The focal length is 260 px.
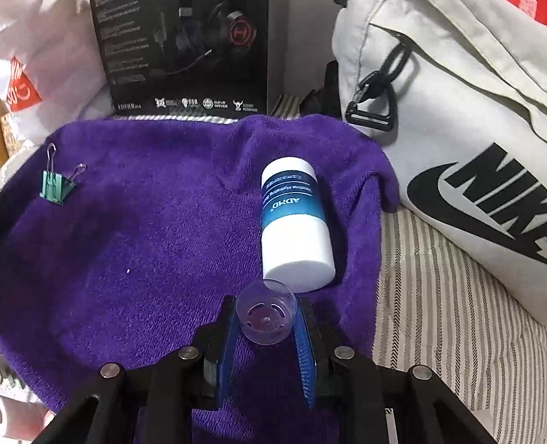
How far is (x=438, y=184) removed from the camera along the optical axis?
0.141m

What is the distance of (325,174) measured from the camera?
0.570 feet

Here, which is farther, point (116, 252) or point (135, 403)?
point (116, 252)

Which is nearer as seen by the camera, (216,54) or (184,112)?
(216,54)

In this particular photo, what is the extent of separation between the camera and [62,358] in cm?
9.9

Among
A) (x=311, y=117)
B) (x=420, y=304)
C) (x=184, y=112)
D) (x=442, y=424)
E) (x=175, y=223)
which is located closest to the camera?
(x=442, y=424)

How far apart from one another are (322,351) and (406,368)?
8.0 cm

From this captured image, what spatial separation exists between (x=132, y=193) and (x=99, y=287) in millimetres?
82

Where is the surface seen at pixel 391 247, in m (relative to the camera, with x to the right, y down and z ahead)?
(0.082, 0.016, 0.166)

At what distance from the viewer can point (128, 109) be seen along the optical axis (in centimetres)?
27.4

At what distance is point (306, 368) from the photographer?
0.242ft

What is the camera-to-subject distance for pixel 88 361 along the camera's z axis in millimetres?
102

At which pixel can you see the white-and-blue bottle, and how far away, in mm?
[295, 225], 124 mm

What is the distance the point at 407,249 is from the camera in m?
0.165

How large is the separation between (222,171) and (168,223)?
0.057 meters

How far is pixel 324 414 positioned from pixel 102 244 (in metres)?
0.171

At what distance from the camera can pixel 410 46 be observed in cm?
11.3

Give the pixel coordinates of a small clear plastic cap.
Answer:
[267, 313]

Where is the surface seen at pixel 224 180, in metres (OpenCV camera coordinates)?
(-0.036, -0.031, 0.188)
